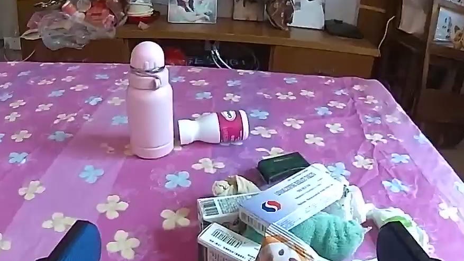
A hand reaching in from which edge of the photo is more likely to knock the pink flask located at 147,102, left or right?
Left
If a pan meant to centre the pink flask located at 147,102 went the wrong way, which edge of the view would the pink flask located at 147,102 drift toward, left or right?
Left
